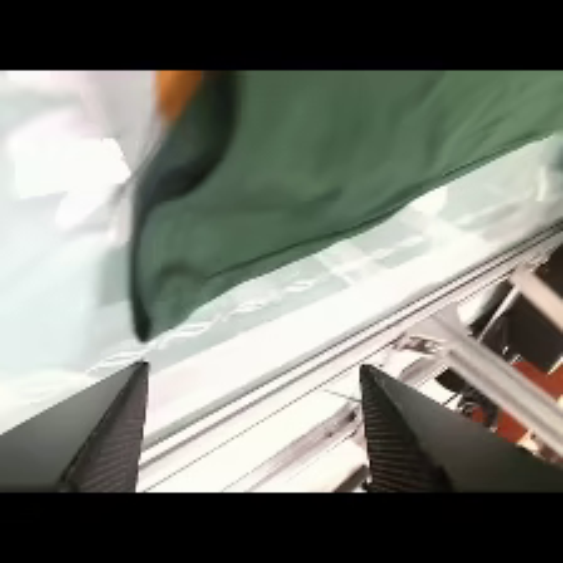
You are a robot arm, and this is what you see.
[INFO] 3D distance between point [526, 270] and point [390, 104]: 374 mm.
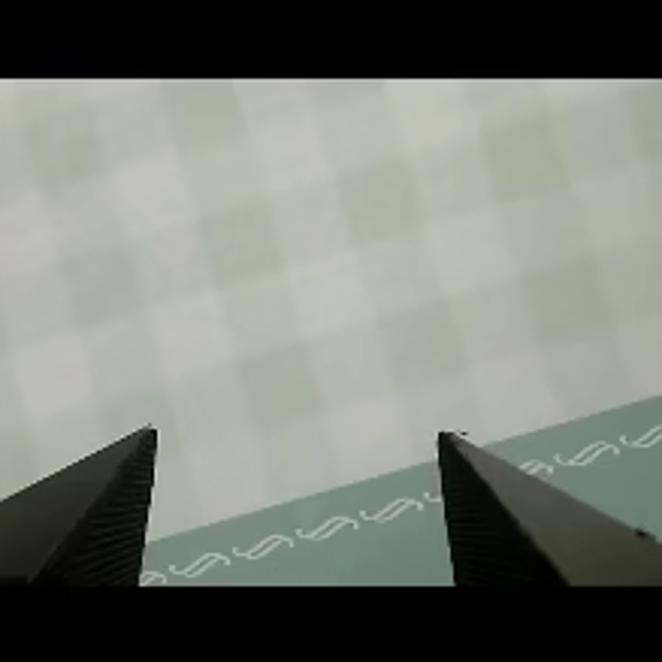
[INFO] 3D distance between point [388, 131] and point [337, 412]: 151 mm.
